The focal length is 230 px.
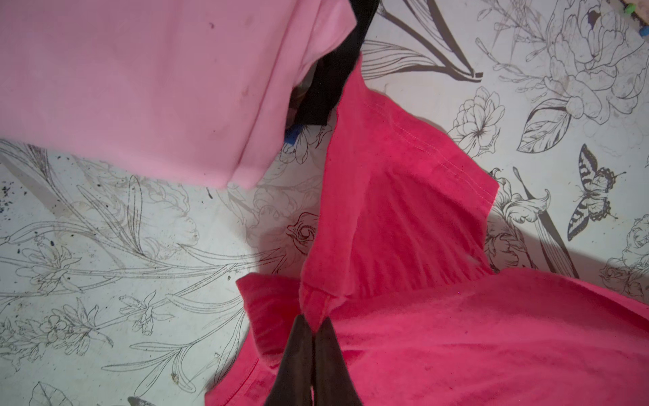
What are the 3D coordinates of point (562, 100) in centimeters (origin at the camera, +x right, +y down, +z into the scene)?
(25.2, -9.4, 23.1)

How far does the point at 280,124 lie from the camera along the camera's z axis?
0.131 m

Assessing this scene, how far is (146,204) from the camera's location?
0.191 meters

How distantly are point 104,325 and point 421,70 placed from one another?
1.153ft

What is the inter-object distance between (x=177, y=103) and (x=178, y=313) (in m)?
0.174

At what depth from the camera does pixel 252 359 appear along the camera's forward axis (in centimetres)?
20.5

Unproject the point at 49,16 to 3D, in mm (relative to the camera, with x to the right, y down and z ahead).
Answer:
(-121, -78, 103)

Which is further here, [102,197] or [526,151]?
[526,151]

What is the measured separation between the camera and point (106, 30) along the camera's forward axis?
106 mm

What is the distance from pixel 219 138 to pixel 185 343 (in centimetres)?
18.6

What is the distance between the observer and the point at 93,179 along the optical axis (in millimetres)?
184

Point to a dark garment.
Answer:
[333, 69]

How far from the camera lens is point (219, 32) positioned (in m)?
0.109

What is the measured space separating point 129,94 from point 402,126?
0.195 meters

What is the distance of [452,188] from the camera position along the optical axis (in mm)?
222

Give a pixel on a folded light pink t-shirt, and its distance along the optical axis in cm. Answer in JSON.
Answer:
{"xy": [140, 87], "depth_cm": 11.3}

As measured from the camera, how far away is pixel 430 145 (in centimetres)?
21.2

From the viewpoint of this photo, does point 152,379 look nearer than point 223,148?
No

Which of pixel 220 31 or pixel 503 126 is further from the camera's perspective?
pixel 503 126
